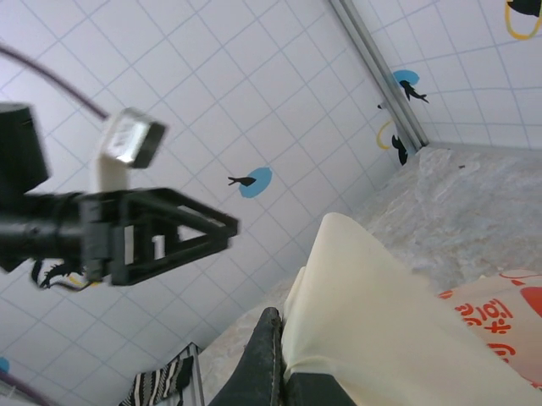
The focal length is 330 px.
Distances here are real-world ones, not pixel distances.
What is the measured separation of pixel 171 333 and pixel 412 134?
29.14 inches

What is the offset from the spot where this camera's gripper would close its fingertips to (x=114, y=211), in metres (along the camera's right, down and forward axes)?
(-0.119, -0.029, 0.146)

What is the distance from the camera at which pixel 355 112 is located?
2.534 ft

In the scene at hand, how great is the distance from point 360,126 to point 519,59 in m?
0.34

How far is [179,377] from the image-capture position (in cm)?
69.2

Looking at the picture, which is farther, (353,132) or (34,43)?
(353,132)

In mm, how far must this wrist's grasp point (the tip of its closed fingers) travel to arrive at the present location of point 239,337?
642

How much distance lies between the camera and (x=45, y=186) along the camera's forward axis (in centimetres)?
61.0

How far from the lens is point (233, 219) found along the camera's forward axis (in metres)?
0.32

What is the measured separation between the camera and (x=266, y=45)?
26.56 inches

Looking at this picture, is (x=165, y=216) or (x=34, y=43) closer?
(x=165, y=216)

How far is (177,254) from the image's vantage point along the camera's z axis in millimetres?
245

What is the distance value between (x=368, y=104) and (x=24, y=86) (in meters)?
0.69

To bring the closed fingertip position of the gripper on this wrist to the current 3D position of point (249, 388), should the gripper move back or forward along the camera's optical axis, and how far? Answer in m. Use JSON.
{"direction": "back", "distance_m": 0.040}

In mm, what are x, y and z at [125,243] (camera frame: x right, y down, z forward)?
(-104, 28, 230)

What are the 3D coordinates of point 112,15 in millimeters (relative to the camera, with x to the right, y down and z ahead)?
(-287, -334, 581)

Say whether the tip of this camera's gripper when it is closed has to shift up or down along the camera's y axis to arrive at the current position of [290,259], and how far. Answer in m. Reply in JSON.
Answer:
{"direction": "down", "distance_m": 0.101}

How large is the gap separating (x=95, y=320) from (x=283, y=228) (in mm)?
449

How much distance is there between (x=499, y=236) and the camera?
476 mm

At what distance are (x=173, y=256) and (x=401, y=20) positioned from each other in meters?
0.61

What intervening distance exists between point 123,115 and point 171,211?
0.277 feet

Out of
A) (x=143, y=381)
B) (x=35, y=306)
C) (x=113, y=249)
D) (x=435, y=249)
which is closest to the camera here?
(x=113, y=249)

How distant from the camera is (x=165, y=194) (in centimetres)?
29.9

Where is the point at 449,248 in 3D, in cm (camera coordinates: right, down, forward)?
(27.4, 7.0, 51.6)

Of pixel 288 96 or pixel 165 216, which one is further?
pixel 288 96

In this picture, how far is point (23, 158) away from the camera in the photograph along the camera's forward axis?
24.4cm

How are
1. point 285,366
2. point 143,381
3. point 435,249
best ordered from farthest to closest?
point 143,381
point 435,249
point 285,366
